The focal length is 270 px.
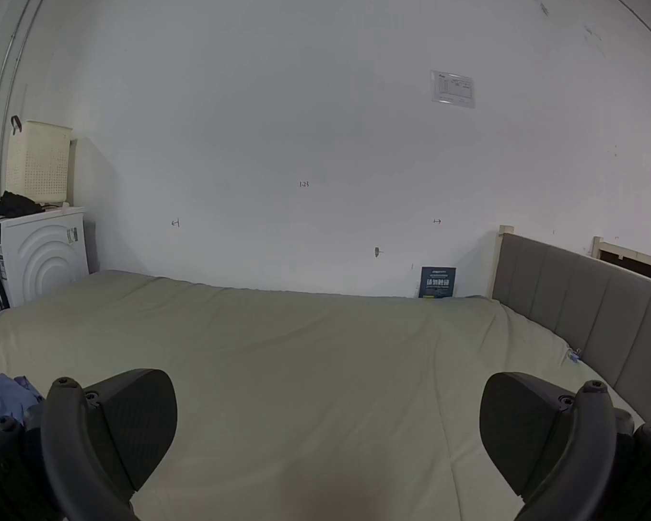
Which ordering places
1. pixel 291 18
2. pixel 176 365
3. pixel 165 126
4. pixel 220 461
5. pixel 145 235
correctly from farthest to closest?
pixel 145 235
pixel 165 126
pixel 291 18
pixel 176 365
pixel 220 461

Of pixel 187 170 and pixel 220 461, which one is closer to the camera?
pixel 220 461

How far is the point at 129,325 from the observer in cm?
71.0

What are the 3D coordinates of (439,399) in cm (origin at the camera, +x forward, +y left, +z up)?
(52.4, -25.1, -31.3)

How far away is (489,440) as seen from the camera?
3.21 inches

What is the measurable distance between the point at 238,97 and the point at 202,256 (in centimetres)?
78.2

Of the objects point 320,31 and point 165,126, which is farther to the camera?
point 165,126

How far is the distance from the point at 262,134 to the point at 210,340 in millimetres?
887

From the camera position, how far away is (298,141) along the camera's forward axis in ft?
3.65

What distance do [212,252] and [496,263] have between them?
1363 millimetres

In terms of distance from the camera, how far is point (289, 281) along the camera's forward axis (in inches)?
49.49

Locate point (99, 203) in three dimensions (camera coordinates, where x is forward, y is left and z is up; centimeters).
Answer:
(121.1, 132.7, 31.0)

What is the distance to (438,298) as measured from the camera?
1.18 meters

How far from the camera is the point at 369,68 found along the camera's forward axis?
1.01 m

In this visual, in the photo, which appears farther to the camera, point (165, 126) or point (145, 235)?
point (145, 235)

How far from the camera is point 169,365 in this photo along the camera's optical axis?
579 mm

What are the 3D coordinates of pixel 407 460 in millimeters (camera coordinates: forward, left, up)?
(383, -141, -353)

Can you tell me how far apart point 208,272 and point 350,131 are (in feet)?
3.10

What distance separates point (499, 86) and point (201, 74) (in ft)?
4.91

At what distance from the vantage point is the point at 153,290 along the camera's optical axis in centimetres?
101.3

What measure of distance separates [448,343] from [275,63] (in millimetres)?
1334

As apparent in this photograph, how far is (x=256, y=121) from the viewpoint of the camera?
1094 mm

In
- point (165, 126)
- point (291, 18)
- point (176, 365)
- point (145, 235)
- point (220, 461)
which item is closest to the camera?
point (220, 461)
